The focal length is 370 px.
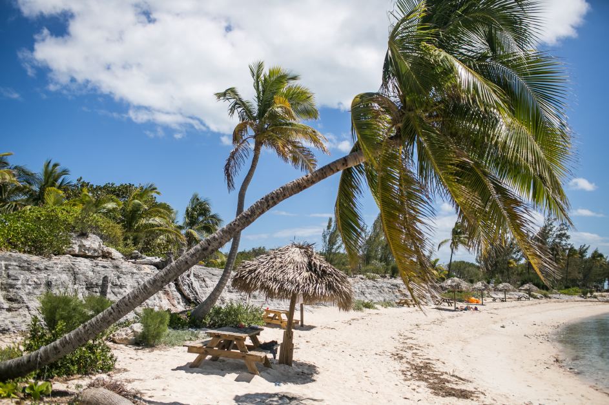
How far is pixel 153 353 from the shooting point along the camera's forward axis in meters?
8.12

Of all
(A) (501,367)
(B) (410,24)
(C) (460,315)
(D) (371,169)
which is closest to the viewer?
(B) (410,24)

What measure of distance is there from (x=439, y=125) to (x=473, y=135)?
0.65 meters

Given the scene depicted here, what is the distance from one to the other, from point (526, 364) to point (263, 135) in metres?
11.7

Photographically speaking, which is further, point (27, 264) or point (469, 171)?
point (27, 264)

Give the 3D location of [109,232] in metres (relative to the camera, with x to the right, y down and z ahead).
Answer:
(-8.09, 1.24, 15.35)

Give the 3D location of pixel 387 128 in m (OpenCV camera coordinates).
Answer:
(1.24, -1.11, 5.51)

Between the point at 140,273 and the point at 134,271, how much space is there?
18cm

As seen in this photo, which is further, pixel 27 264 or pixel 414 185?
pixel 27 264

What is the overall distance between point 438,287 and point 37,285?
9.20m

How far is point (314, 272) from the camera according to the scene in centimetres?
845

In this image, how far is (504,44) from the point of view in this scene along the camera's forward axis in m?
5.47

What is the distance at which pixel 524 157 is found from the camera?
4.49 meters

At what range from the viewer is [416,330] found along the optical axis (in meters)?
17.2

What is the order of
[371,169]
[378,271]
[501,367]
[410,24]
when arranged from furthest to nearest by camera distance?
[378,271] → [501,367] → [371,169] → [410,24]

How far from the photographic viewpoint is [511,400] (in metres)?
8.06

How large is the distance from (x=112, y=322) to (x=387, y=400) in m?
5.06

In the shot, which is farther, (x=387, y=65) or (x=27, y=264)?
(x=27, y=264)

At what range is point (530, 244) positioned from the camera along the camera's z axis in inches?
184

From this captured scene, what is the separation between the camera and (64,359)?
228 inches

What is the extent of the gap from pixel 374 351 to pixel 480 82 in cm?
957

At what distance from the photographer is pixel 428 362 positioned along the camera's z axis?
11.0m

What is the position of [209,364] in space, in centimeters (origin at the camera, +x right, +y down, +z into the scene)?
(-195, 333, 759)
